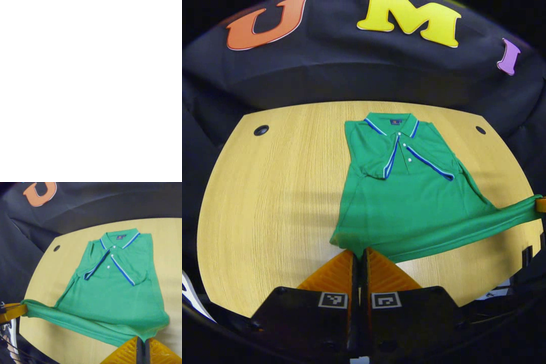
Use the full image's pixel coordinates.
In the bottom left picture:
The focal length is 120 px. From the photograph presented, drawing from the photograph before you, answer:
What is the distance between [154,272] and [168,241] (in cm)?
16.2

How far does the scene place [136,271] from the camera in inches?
13.76

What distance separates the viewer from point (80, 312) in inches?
14.97

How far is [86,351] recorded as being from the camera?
29.9 centimetres

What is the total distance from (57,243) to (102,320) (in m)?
0.678

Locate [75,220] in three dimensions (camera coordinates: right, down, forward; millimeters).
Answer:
(-129, -355, 684)

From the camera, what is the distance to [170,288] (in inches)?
10.50

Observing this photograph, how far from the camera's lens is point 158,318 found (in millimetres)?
241

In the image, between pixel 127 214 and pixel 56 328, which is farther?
pixel 127 214

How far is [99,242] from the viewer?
21.63 inches

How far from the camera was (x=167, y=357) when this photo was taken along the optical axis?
64 millimetres

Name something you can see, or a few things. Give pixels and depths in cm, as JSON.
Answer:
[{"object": "shirt", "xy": [111, 297], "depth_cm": 34.9}]

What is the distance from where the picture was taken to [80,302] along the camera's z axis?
0.404 metres

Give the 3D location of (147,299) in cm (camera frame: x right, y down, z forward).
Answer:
(14.8, 8.1, 28.4)

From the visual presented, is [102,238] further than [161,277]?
Yes

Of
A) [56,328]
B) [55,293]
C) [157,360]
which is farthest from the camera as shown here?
[55,293]

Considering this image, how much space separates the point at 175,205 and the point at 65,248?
616 mm

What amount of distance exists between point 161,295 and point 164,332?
114mm
